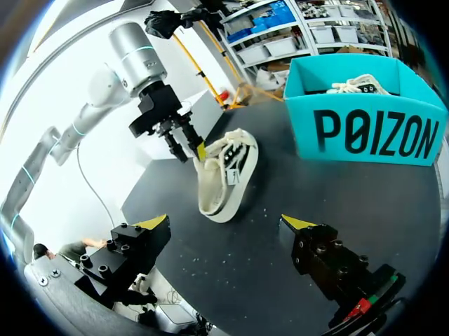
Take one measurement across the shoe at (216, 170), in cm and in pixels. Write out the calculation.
Actual size ~ 13.1 cm
Opposite edges: (193, 160), (247, 183)
Size in the image = sqrt((247 - 193)**2 + (183 - 160)**2) = 59 px
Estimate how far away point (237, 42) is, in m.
1.626
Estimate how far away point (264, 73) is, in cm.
203.1
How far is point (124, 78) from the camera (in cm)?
20.2
